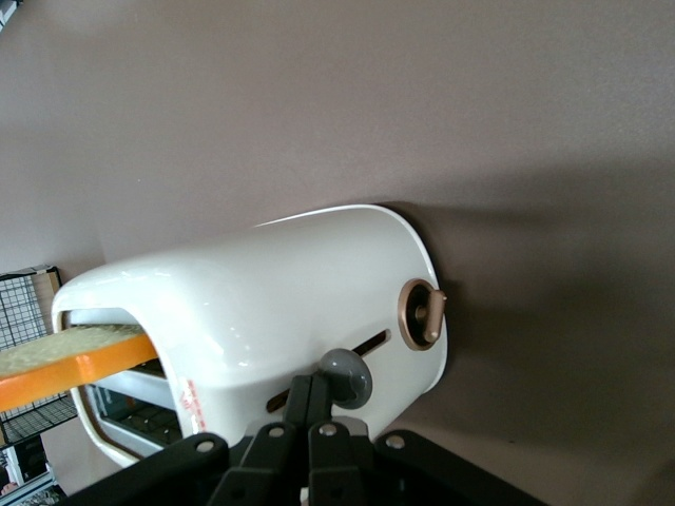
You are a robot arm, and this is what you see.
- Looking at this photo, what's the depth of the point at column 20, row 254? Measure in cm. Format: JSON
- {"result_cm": 97.6}
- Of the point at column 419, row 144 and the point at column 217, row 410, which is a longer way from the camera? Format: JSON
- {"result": "point at column 419, row 144"}
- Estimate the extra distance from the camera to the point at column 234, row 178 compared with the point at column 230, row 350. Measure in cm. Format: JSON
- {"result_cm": 22.6}
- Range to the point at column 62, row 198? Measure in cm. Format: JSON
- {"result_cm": 69.8}
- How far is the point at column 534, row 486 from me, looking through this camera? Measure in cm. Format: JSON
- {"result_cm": 25.0}
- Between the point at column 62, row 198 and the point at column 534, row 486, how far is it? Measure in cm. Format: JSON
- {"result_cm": 78.9}
